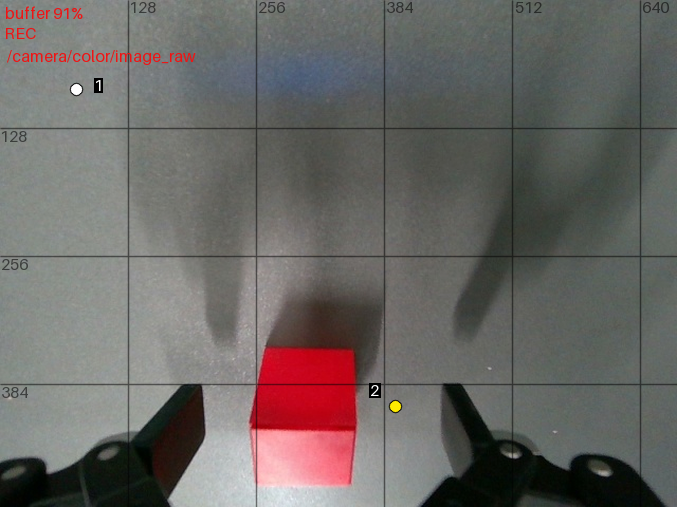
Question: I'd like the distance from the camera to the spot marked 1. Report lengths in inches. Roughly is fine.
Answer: 4 inches

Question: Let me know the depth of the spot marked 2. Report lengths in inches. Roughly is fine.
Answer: 7 inches

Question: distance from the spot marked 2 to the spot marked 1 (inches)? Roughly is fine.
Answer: 6 inches

